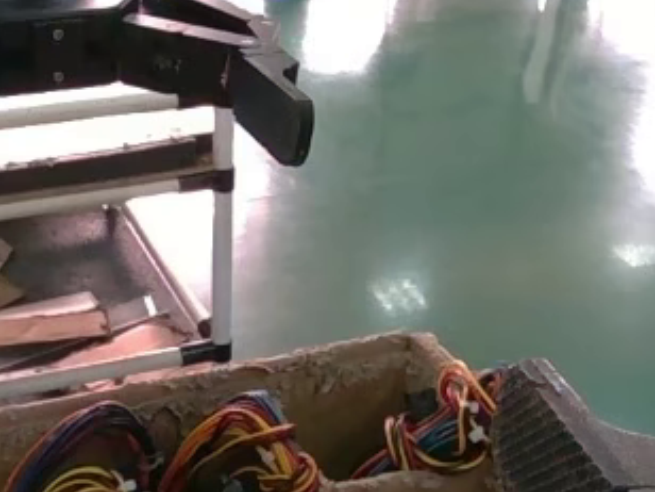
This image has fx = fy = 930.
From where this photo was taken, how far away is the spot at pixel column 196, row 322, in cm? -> Around 147.8 cm.
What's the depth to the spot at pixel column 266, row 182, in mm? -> Around 3173 mm.
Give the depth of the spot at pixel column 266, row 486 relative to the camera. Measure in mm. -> Around 463 mm.
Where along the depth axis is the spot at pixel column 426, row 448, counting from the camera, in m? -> Around 0.483 m.
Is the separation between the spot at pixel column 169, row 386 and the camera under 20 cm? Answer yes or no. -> No.
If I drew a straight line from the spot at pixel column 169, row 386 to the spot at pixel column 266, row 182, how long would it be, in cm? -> Around 269.9 cm.
